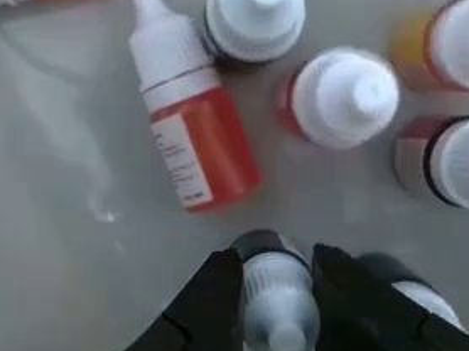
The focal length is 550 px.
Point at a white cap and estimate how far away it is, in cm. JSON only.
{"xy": [345, 97], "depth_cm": 10.5}
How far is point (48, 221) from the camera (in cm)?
13.9
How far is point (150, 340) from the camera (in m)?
0.068
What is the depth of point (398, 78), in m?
0.142
